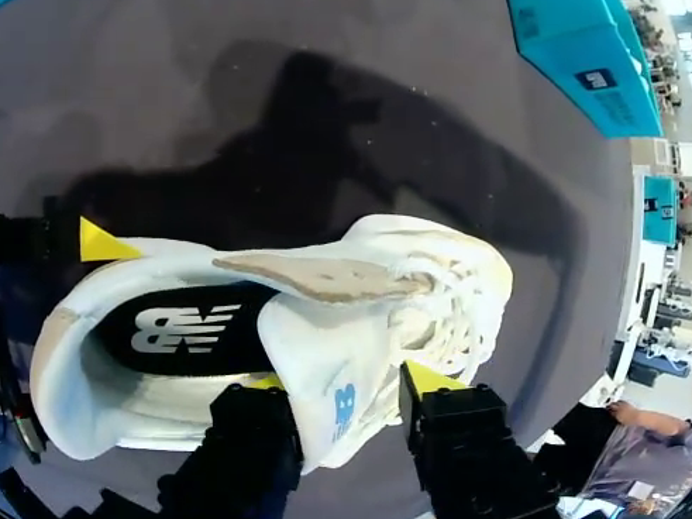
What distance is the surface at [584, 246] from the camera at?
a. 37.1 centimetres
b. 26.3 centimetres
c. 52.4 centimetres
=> a. 37.1 centimetres
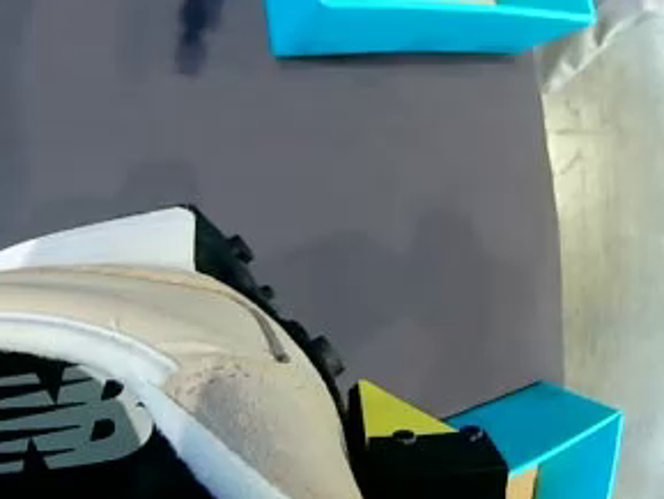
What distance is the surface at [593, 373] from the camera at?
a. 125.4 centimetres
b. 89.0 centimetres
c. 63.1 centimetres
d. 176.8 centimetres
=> d. 176.8 centimetres
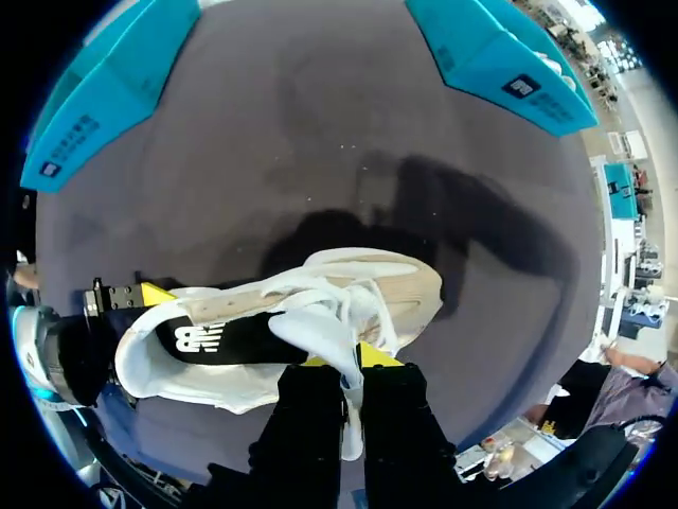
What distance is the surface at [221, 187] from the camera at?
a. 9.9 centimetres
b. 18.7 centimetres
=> b. 18.7 centimetres
